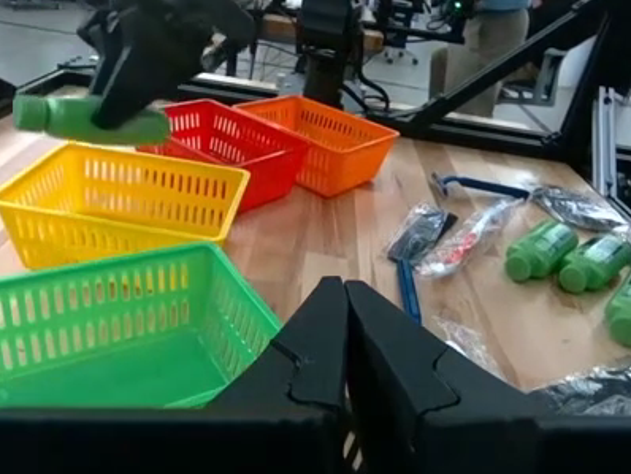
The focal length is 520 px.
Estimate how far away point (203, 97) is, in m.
0.845
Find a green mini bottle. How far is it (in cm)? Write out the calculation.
Location: (536, 252)
Endpoints: (526, 233), (553, 270)
Size in the image = sqrt((553 - 526)**2 + (270 - 233)**2) = 46 px
Actual size ~ 4.2 cm
Depth = focal length * actual size / size in the image = 520 * 4.2 / 46 = 47.5 cm
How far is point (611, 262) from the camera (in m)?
0.480
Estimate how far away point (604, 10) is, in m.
0.704
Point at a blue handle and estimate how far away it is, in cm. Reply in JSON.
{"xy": [406, 281], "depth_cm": 44.6}
